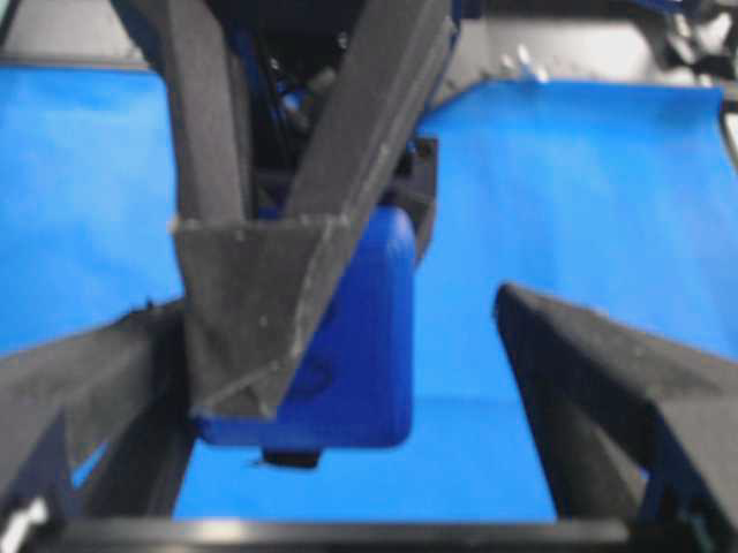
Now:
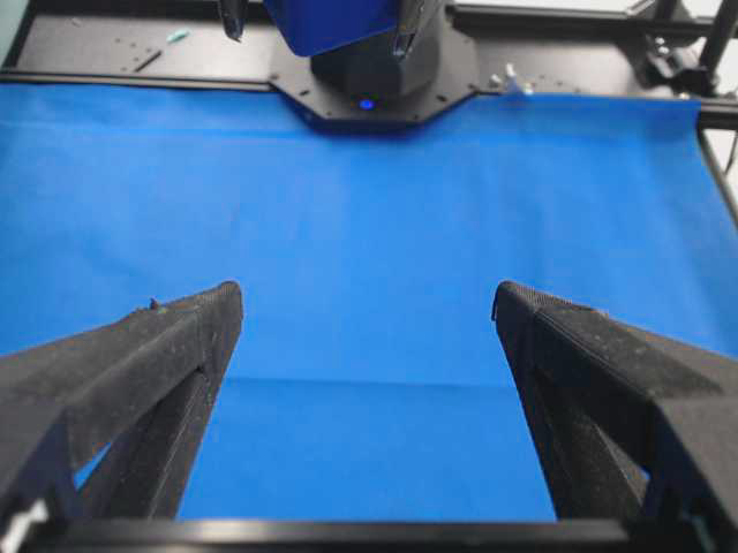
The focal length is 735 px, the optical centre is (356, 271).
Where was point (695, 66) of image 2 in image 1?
[719, 51]
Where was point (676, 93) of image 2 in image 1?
[696, 77]
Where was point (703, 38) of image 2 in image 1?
[726, 15]
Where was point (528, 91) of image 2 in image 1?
[542, 76]
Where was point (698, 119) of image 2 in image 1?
[720, 109]
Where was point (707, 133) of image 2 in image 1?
[729, 122]
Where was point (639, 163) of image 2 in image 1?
[658, 153]
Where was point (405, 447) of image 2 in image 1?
[410, 464]
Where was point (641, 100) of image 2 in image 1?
[660, 86]
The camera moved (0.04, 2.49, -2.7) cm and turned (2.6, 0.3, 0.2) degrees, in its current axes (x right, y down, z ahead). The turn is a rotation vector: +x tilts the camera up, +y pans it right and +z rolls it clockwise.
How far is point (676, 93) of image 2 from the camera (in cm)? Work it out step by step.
Match in image 1: (696, 77)
Lens distortion: small
Without the rotation = (696, 77) rotated by (-2.6, -0.3, -0.2) degrees = (687, 112)
Disparity in y = 112 - 93 = 19 px
Pixels from centre = 112 - 271 = -159 px
Depth = (focal length × move down - pixels from centre × move ahead) / disparity = (735 × 2.49 - (-159) × (-2.7)) / 19 = (1830.15 - 429.3) / 19 = 1400.85 / 19 = 73.7 cm
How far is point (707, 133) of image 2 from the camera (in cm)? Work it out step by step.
Match in image 1: (729, 122)
Lens distortion: small
Without the rotation = (729, 122) rotated by (-2.6, -0.3, -0.2) degrees = (721, 155)
Disparity in y = 155 - 133 = 22 px
Pixels from centre = 155 - 271 = -116 px
Depth = (focal length × move down - pixels from centre × move ahead) / disparity = (735 × 2.49 - (-116) × (-2.7)) / 22 = (1830.15 - 313.2) / 22 = 1516.95 / 22 = 69.0 cm
